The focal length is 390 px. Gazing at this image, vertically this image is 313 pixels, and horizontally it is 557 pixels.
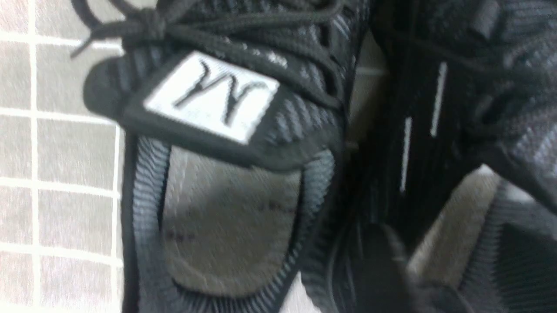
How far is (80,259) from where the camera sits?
0.229 metres

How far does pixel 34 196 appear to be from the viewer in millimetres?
223

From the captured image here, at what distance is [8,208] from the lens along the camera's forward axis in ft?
0.739

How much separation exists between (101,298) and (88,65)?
133mm

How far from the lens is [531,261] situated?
0.089m

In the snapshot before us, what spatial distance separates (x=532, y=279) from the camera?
88 mm

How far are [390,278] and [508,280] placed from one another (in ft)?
0.119

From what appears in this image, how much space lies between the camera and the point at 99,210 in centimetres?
22.3

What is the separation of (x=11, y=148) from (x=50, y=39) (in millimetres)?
64

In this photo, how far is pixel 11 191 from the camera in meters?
0.223

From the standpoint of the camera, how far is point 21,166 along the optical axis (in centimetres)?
22.0

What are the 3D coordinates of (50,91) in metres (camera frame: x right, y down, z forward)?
(-0.126, -0.039, 0.212)

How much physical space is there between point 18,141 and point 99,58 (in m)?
0.066

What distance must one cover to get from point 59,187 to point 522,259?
22.3 cm

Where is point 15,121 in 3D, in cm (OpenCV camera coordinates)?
(-14.8, -2.3, 21.6)

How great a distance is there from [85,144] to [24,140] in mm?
34

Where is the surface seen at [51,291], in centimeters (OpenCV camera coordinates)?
(-13.9, 7.6, 23.3)

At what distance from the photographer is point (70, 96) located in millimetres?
212
